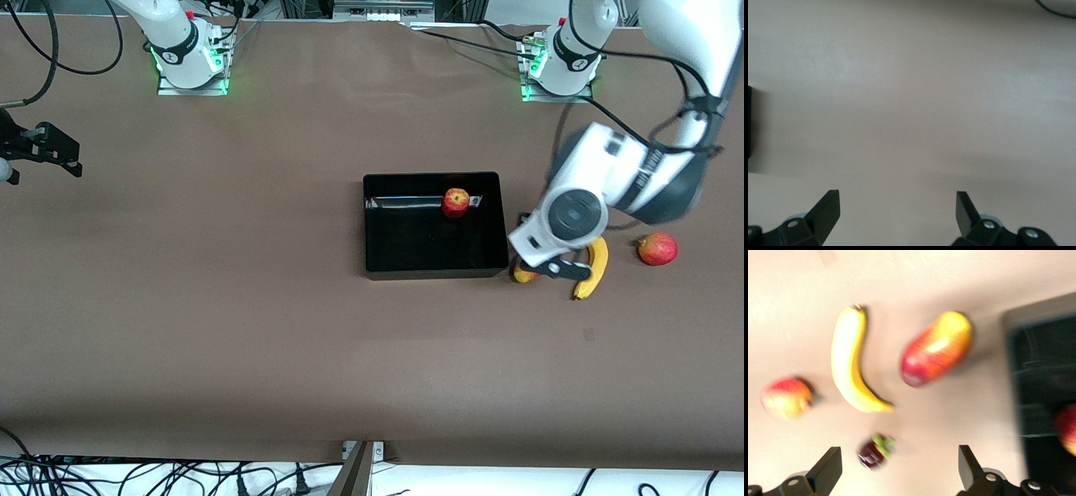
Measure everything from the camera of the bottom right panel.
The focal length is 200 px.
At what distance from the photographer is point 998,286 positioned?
244 millimetres

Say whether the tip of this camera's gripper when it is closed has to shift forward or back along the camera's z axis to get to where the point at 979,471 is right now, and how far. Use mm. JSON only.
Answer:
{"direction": "back", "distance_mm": 50}

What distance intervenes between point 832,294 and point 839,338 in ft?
0.225

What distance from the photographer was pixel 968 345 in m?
0.250

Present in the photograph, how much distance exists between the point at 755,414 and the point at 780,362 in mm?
203

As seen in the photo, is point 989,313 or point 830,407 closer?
point 989,313

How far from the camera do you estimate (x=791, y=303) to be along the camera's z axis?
1.041 feet

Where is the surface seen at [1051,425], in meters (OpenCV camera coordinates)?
(0.224, 0.082, 0.320)

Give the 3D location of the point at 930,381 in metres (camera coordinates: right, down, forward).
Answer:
(0.023, 0.009, 0.273)

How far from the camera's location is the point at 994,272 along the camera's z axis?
23.8 centimetres

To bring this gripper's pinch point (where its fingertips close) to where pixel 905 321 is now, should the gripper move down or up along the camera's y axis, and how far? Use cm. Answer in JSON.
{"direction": "up", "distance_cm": 14.1}

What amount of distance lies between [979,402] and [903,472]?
26.4cm

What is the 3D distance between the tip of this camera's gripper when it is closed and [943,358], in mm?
126

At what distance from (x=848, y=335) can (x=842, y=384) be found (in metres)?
0.086

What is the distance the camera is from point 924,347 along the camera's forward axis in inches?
9.80

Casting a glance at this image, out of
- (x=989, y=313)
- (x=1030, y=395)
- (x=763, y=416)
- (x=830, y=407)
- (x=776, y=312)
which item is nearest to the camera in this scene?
(x=989, y=313)

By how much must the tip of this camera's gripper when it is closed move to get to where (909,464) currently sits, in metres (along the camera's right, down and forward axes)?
(0.001, 0.142, 0.285)

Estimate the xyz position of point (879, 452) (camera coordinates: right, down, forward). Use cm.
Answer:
(-6.6, 15.2, 39.1)

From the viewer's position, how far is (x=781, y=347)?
1.198ft

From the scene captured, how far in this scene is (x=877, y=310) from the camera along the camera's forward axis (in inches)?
11.53

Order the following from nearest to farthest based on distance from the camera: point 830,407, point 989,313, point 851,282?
point 989,313, point 851,282, point 830,407

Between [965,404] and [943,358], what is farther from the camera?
[965,404]

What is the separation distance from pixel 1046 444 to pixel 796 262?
479mm

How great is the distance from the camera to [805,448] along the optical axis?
0.509m

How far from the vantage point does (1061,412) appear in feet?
0.980

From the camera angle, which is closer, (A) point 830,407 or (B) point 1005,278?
(B) point 1005,278

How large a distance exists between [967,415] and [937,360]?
0.484 ft
